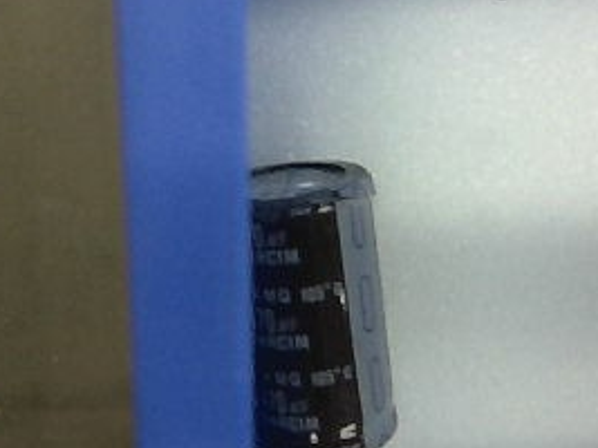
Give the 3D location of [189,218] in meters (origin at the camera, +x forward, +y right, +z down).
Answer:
(0.098, -0.010, -0.001)

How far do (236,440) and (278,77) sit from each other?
0.152m

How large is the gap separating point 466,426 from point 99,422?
0.097m

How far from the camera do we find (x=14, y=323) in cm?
26.7

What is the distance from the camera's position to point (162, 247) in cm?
9.9

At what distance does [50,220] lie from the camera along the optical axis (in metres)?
0.258

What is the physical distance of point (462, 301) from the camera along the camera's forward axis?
270 mm

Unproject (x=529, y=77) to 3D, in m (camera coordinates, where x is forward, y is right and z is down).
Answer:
(0.256, 0.055, -0.035)

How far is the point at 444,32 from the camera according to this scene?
251 mm

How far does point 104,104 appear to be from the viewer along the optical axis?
25.1cm

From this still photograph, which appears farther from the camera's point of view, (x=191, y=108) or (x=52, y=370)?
(x=52, y=370)

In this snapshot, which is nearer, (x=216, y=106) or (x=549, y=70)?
(x=216, y=106)

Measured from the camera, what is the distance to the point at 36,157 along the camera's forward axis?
0.253 metres

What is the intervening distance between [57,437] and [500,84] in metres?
0.148

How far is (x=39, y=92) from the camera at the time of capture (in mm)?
248

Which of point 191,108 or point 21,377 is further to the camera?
point 21,377

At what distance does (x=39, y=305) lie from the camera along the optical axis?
0.266 meters

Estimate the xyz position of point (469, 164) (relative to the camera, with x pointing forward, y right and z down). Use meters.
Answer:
(0.260, 0.041, -0.015)

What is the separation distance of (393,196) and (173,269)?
0.539 ft

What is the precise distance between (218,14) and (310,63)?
0.156 meters
